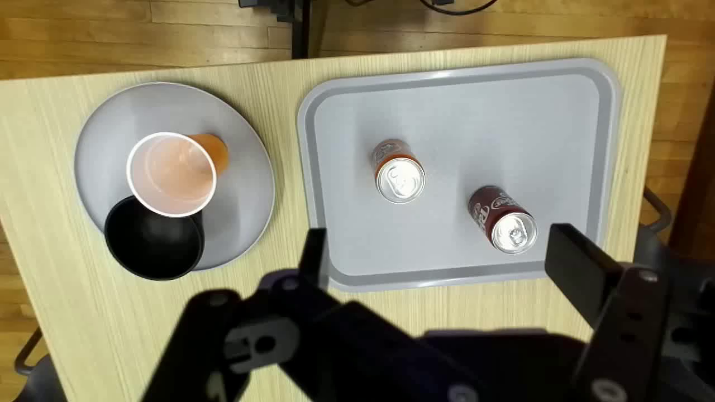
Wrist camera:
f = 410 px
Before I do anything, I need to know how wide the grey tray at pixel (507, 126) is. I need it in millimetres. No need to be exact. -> about 415 mm
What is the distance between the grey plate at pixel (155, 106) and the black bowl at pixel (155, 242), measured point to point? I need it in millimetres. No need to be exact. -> about 177 mm
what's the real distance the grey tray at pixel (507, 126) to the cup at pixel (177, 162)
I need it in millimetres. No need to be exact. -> about 427 mm
